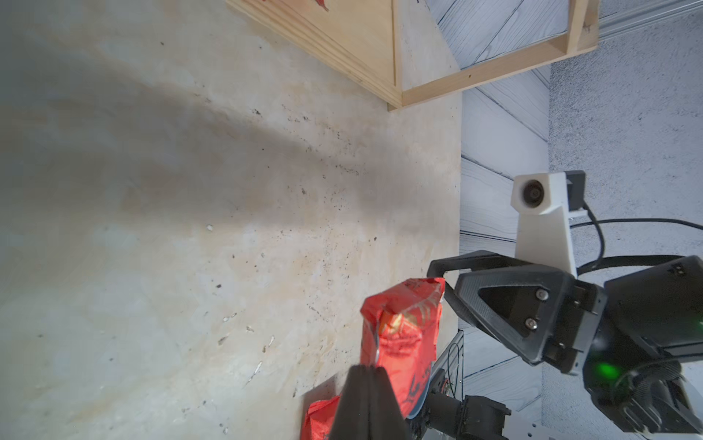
Question: Compute the depth of the surface at column 131, row 77 in camera coordinates. (Unit: cm)
Answer: 13.6

Question: Compute the depth of the surface at column 96, row 57 in camera coordinates. (Unit: cm)
Answer: 12.6

Question: Compute the depth of the surface at column 375, row 254 in camera coordinates. (Unit: cm)
Answer: 34.6

